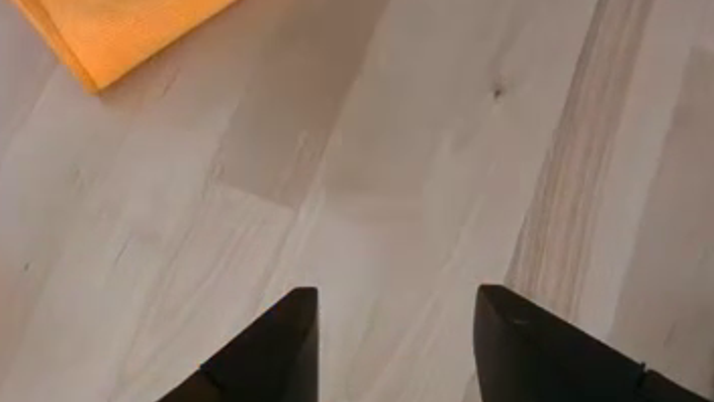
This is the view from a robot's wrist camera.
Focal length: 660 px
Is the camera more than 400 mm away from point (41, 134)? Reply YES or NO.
NO.
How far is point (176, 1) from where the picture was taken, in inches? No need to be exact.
Approximately 12 in.
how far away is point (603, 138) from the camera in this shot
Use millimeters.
Approximately 300 mm.
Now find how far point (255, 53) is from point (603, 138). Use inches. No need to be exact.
Approximately 7 in.
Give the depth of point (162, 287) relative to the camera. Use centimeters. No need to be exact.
Approximately 28 cm.
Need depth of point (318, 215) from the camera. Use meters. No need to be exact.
Approximately 0.29 m.
